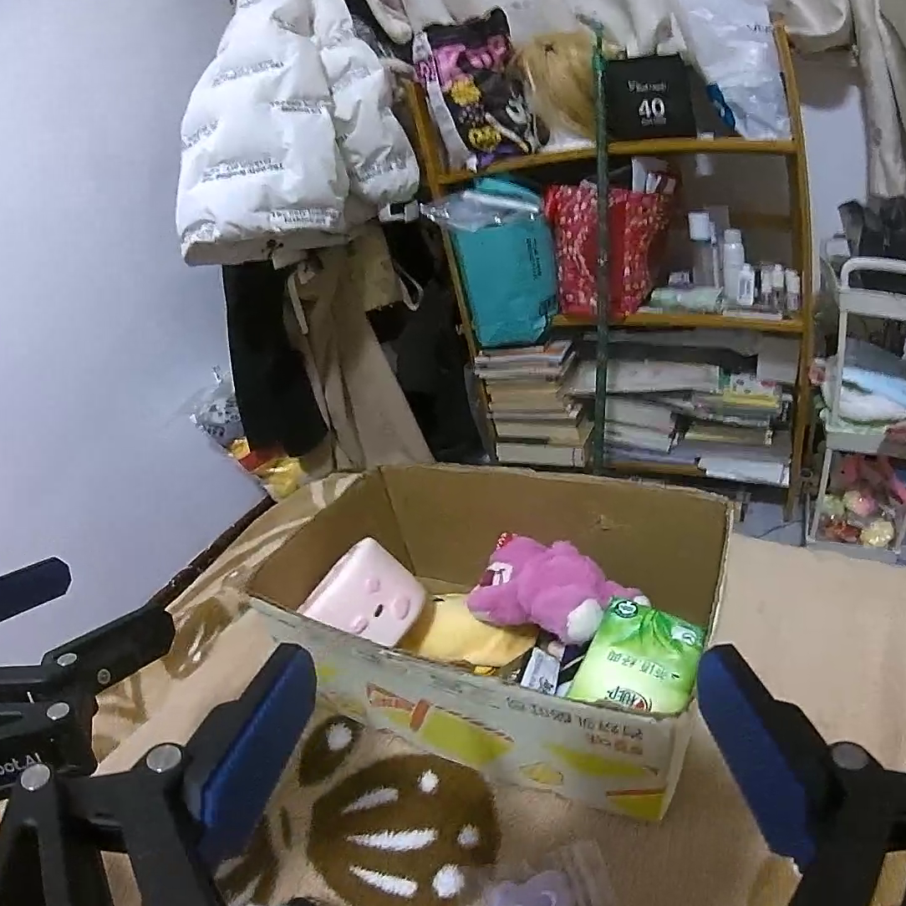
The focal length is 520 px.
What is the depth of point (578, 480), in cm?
30.1
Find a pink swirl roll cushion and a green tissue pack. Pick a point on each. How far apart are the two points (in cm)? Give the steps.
Pink swirl roll cushion: at (368, 593), depth ≈ 27.9 cm
Green tissue pack: at (639, 652), depth ≈ 22.2 cm
Difference across the image ≈ 13.9 cm
Depth difference = 27.9 - 22.2 = 5.7 cm
Distance = sqrt(difference across the image^2 + depth difference^2) = sqrt(13.9^2 + 5.7^2) = 15.0 cm
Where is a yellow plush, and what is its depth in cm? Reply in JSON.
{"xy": [460, 635], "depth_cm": 30.9}
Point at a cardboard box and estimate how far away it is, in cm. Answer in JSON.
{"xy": [510, 723], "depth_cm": 20.8}
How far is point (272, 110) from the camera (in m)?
0.575
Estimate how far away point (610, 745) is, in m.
0.187
